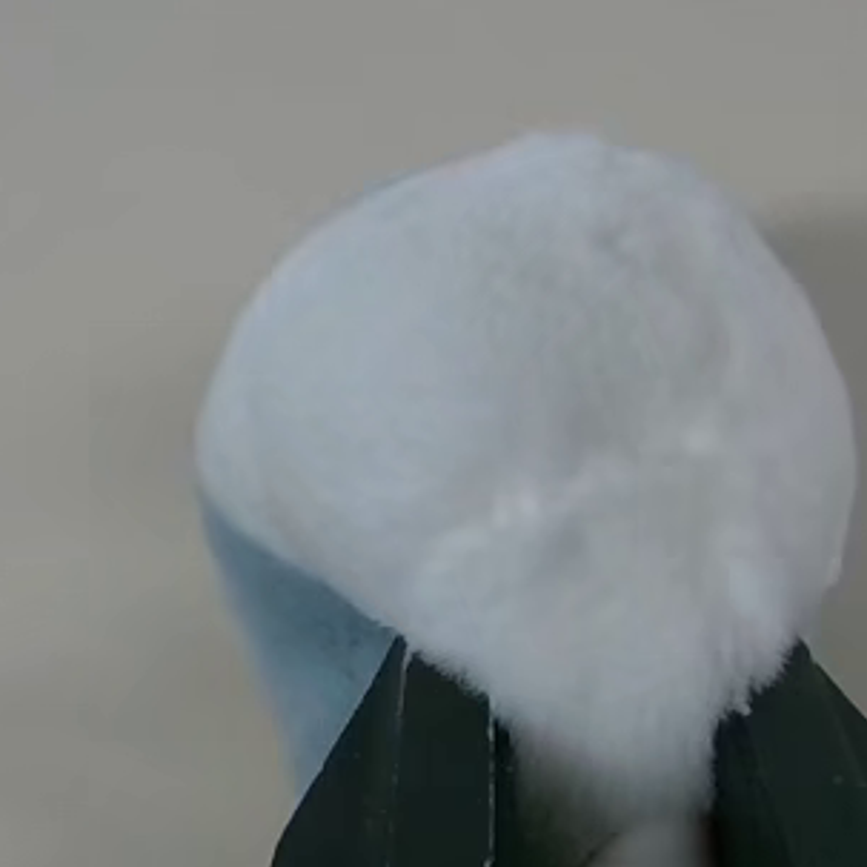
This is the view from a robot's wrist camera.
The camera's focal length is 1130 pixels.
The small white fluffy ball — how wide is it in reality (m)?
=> 0.053 m.
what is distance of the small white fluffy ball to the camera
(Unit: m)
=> 0.072 m.
